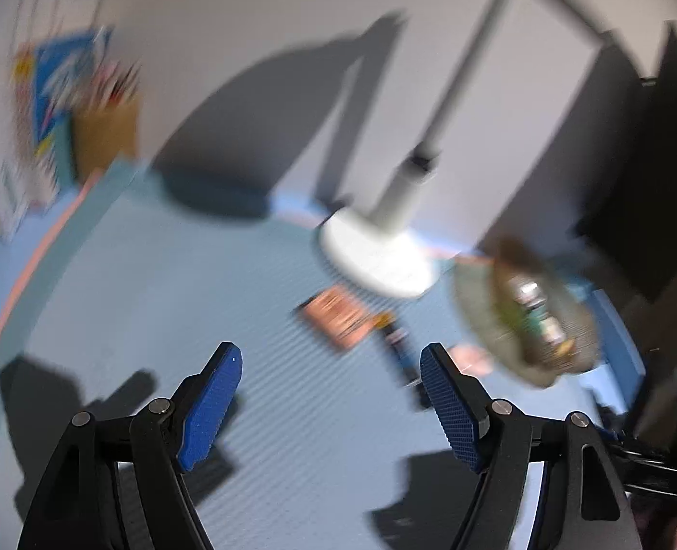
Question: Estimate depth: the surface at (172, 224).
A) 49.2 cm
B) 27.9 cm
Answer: B

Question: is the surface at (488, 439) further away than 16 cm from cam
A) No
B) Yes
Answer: A

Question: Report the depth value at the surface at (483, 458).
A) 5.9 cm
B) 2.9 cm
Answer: A

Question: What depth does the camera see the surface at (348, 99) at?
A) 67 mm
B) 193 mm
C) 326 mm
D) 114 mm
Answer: C

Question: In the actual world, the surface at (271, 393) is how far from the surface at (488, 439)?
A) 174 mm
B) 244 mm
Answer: A

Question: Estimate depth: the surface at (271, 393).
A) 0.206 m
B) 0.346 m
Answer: A

